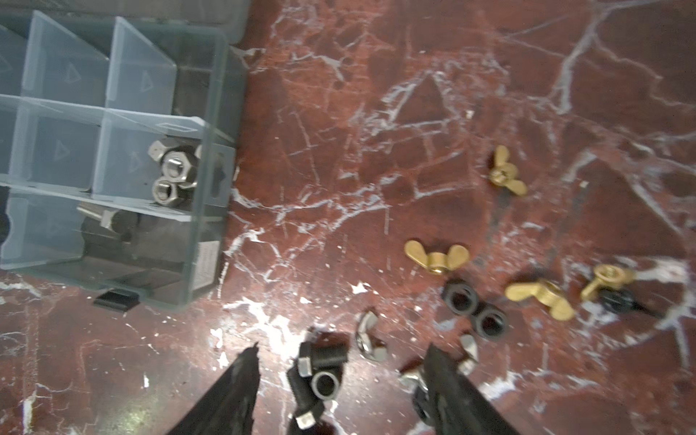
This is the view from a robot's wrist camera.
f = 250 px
Q: Camera view: the brass wing nut @ (436, 261) left or right of the gripper?
A: right
Q: How much more must the gripper move forward for its fingers to be level with the brass wing nut @ (436, 261)? Give it in cm. A rough figure will do. Leave out the unit.
A: 9
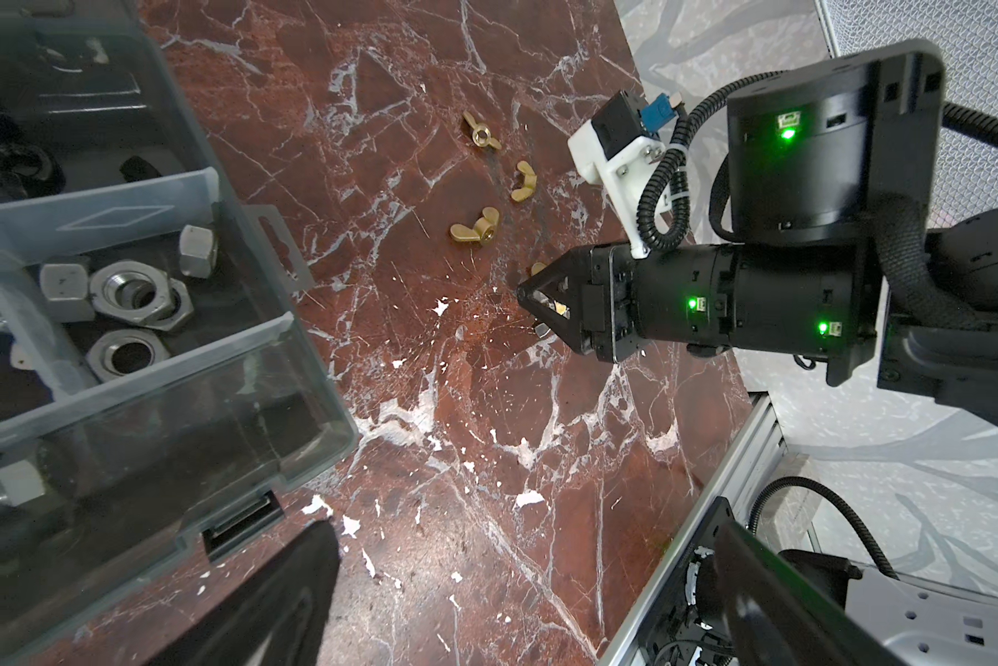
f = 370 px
Q: Camera view: the brass wing nut @ (482, 137) left or right of the gripper?
A: left
Q: How much more must the gripper move forward for its fingers to be level with the silver nut @ (131, 294)? Give it in cm. A rough figure will do. Leave out the unit.
A: 10
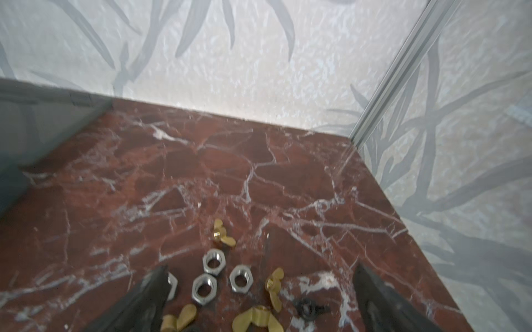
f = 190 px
Q: Camera view: the silver hex nut @ (215, 254) left or right of the gripper?
A: left
Q: How much more must the gripper move forward for its fingers to be level with the silver hex nut @ (215, 254)? Give it in cm. A rough figure will do. Leave out the unit.
A: 9
